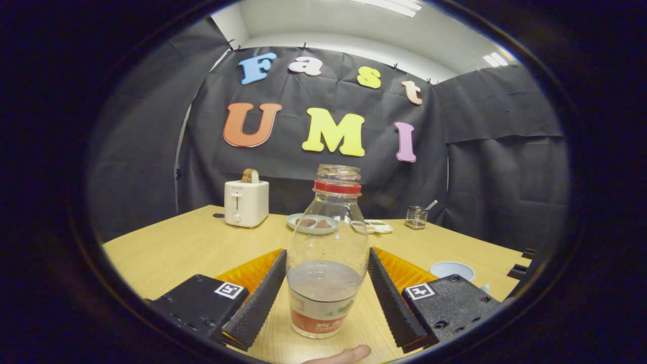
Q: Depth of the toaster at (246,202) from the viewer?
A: 46 cm
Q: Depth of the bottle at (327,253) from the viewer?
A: 10 cm
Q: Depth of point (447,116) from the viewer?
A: 92 cm
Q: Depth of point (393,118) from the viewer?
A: 86 cm
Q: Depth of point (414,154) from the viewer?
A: 90 cm
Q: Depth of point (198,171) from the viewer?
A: 65 cm
